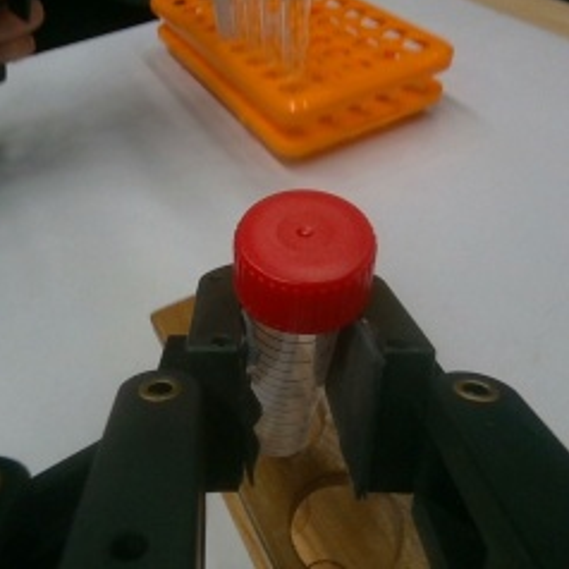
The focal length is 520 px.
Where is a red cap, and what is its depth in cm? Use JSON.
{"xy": [304, 242], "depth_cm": 8.2}
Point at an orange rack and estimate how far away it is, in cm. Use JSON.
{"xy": [364, 84], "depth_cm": 30.3}
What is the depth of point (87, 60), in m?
0.473
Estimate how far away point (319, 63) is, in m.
0.324
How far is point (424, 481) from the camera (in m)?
0.076
